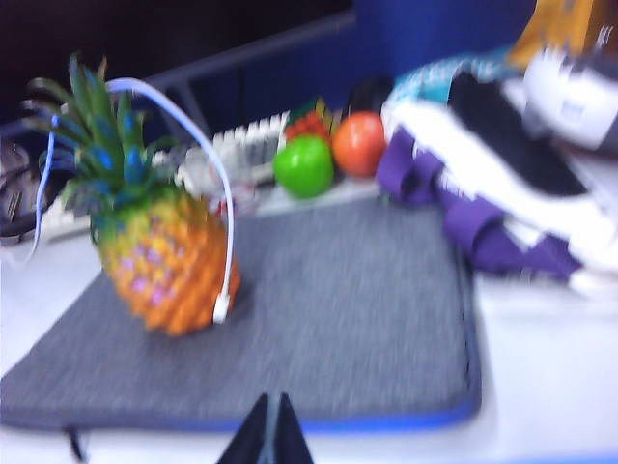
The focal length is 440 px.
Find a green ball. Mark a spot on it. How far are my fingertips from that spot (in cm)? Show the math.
Where the fingertips would meet: at (273, 401), depth: about 9.6 cm
Green ball: at (304, 164), depth: about 54.6 cm
Ahead = object depth - fingertip depth = 54.6 - 9.6 = 45.0 cm
Right of the fingertips: about -0.3 cm
Down from the fingertips: about -11.9 cm
Total distance = sqrt(ahead^2 + right^2 + down^2) = sqrt(45.0^2 + (-0.3)^2 + (-11.9)^2) = 46.5 cm
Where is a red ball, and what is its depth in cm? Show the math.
Pixel: (359, 144)
Edges: (347, 172), (372, 112)
Size in the image = sqrt((372 - 347)^2 + (172 - 112)^2) = 65 px
True size: about 8.2 cm
Depth = focal length * true size / size in the image = 440 * 8.2 / 65 = 55.5 cm
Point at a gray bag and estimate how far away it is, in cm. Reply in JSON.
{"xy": [348, 309], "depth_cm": 34.0}
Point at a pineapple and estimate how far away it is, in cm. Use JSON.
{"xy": [165, 251], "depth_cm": 34.3}
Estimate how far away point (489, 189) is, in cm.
35.2
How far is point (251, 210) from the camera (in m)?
0.59
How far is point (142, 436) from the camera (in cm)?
32.4
